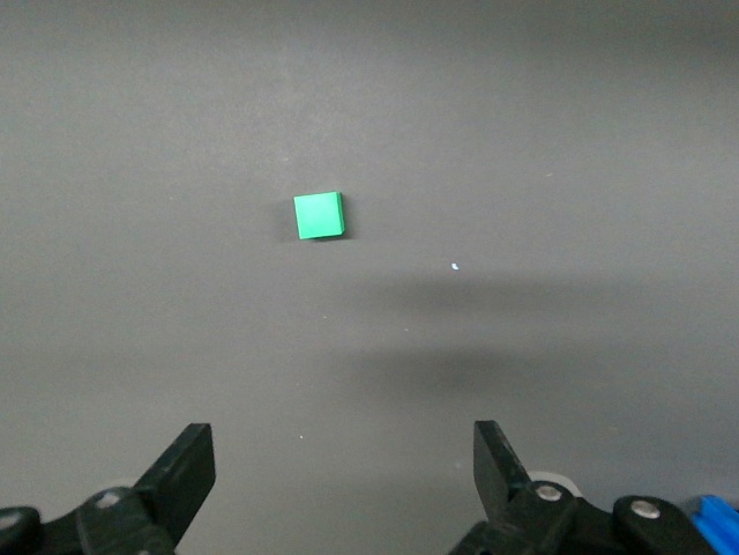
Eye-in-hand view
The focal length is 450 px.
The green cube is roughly 4 cm across.
